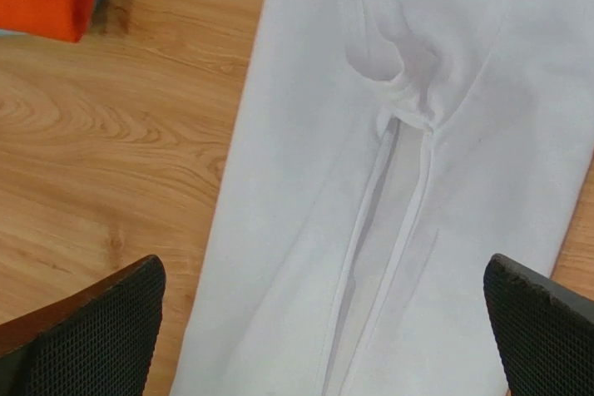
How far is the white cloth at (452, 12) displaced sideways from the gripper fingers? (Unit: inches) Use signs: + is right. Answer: +2.9
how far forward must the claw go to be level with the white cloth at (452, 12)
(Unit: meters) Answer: 0.211
